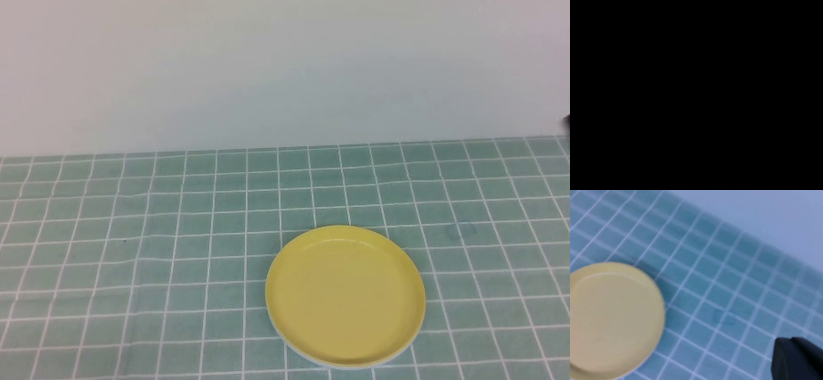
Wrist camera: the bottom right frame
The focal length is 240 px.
From where this photo was taken, how far away is the spot at (784,298)? Answer: Around 47.2 cm.
From where this photo was taken, how far away is the yellow plate located at (611,318)? Answer: Around 40.5 cm.
From where this photo was taken, how far away is the spot at (673,306)? Answer: Around 43.9 cm.
From where this photo was taken, how far away is the spot at (753,235)? Answer: Around 51.0 cm.
From where this photo was taken, how far away is the spot at (596,214)? Answer: Around 49.4 cm.
From where this photo was taken, how far away is the spot at (739,317)? Answer: Around 44.6 cm.
Ranking the spot at (623,345) and the spot at (786,295) by distance from the camera, which comes out farther? Answer: The spot at (786,295).
